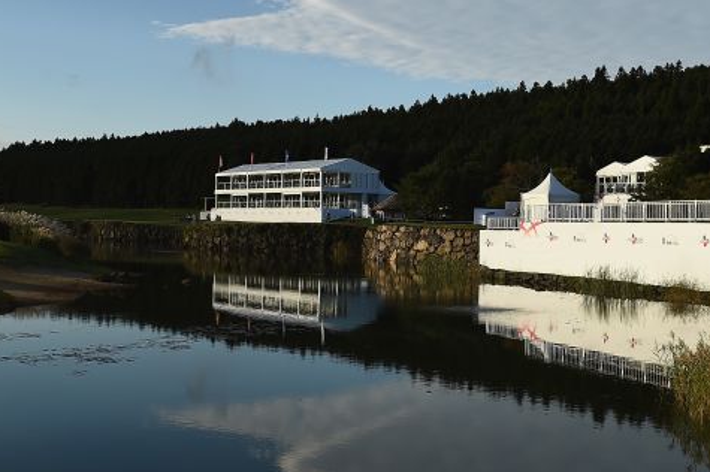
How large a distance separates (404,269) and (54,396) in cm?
4676

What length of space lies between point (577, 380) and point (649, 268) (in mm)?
21833

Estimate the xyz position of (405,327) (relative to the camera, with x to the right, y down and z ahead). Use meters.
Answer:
(1.85, 3.42, 34.24)

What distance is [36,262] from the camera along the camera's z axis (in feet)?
161

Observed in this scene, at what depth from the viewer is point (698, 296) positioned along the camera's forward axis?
1526 inches

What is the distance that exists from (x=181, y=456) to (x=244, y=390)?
240 inches

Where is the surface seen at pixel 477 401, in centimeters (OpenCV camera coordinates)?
(280, 381, 2145)

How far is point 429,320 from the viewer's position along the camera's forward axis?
119 ft

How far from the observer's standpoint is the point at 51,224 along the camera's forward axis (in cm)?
6766

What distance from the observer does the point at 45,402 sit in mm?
20246

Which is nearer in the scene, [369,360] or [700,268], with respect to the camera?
[369,360]

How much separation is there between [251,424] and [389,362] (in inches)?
337

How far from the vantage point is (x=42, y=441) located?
16923mm

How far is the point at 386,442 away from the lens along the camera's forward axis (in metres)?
17.6

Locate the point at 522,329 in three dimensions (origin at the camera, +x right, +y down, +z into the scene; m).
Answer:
(5.98, 3.33, 33.34)

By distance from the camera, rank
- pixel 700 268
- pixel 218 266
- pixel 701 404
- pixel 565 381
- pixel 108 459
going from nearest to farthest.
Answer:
1. pixel 108 459
2. pixel 701 404
3. pixel 565 381
4. pixel 700 268
5. pixel 218 266

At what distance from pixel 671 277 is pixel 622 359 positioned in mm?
17254

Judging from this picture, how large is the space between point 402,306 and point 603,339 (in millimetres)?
12940

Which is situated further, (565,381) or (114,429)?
(565,381)

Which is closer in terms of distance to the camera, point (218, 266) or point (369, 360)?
point (369, 360)

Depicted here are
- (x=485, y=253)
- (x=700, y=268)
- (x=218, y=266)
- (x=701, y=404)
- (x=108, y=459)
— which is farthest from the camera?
(x=218, y=266)

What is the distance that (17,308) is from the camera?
36.3 meters

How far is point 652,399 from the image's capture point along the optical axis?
21268mm
